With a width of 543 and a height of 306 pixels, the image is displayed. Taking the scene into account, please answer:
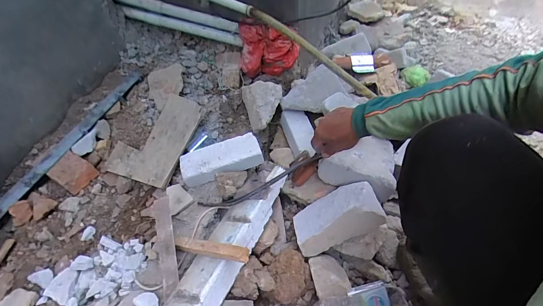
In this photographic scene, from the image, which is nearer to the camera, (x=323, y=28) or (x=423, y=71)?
(x=423, y=71)

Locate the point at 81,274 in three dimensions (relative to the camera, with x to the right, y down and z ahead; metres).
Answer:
(-0.415, 0.264, 0.640)

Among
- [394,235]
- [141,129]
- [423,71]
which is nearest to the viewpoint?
[394,235]

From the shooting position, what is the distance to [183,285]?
544mm

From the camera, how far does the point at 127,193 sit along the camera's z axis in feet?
2.452

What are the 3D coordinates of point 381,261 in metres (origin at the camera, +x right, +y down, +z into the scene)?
(0.262, 0.258, 0.698)

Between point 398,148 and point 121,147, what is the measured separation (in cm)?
75.0

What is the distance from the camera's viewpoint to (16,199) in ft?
2.314

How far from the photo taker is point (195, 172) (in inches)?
27.87

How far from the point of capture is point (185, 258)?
0.631 m

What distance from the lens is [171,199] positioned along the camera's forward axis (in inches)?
27.66

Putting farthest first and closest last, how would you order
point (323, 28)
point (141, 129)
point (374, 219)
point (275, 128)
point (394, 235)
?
point (323, 28), point (275, 128), point (141, 129), point (394, 235), point (374, 219)

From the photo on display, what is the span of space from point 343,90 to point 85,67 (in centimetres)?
77.8

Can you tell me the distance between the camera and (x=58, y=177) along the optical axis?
2.410 ft

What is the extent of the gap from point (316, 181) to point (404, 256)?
10.25 inches

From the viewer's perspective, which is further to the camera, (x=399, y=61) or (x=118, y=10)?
(x=399, y=61)

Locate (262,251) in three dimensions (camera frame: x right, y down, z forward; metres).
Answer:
(-0.022, 0.230, 0.687)

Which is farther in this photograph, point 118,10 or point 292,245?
point 118,10

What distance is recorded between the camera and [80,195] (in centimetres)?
74.5

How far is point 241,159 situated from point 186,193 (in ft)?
0.519

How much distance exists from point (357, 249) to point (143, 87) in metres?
0.773

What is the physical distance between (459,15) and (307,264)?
174.9 centimetres

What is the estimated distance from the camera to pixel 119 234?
701 millimetres
